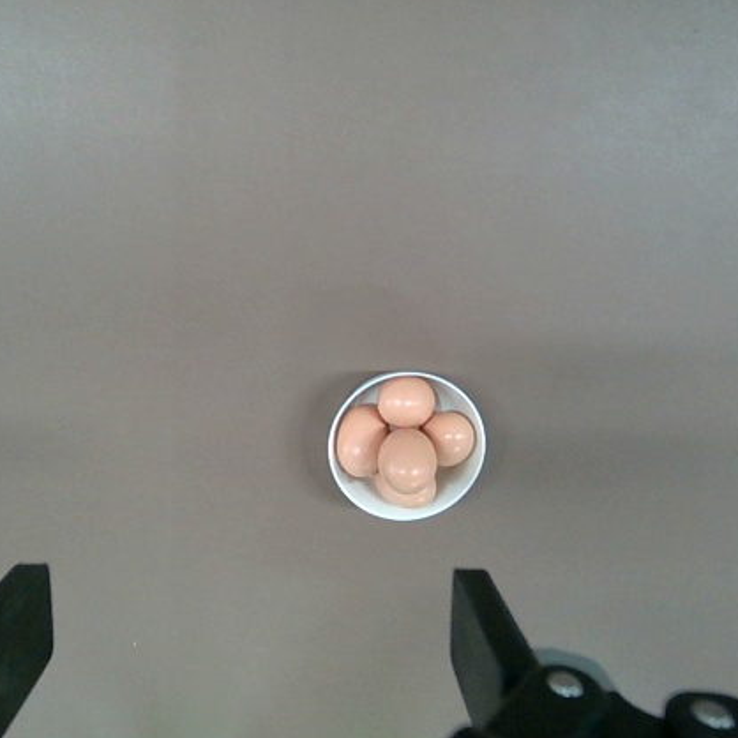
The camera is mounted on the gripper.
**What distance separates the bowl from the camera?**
0.534 m

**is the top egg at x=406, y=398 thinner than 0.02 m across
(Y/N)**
N

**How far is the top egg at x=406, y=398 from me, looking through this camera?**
0.499 m

